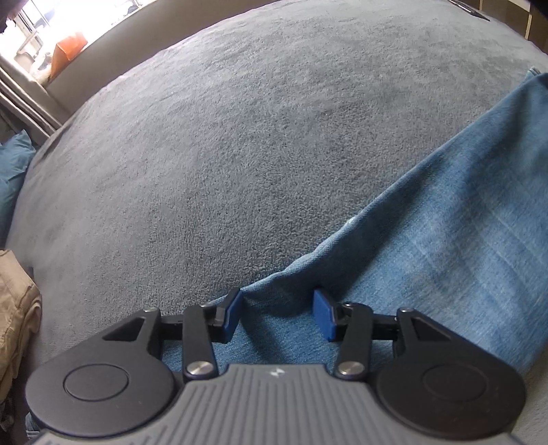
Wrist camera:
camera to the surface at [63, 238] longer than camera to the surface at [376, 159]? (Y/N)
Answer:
Y
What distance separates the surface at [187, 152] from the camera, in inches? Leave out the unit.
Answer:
9.8
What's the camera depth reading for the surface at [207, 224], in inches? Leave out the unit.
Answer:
7.9
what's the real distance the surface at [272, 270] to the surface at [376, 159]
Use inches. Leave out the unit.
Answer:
4.7
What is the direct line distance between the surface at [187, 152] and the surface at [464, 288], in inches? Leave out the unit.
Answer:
10.8
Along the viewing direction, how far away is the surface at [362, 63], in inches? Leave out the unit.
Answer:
9.8
